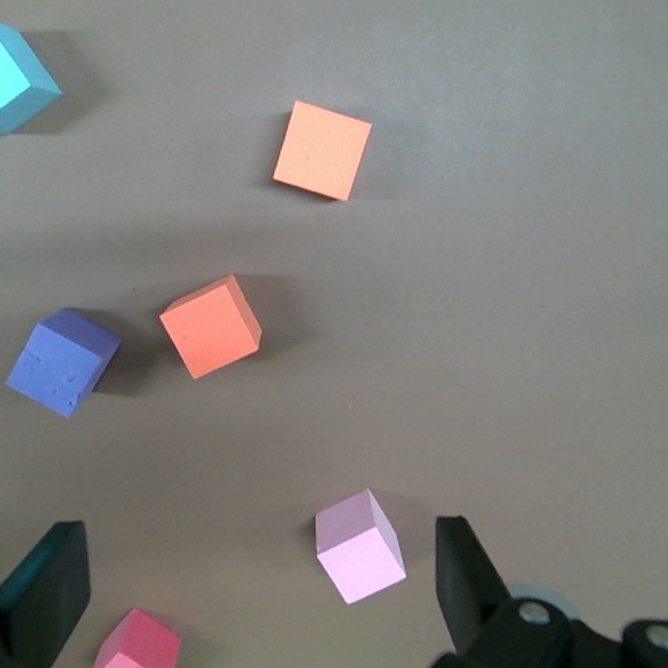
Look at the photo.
### Suppose the pink block at (357, 552) gets packed so it sits right over the purple block at (65, 357). In the photo, does the pink block at (357, 552) move right or left?
(A) right
(B) left
(B)

### Picture this frame reflected across its vertical center line. On which side of the purple block at (65, 357), left or right, does the pink block at (357, 552) land?
(A) left
(B) right
(A)

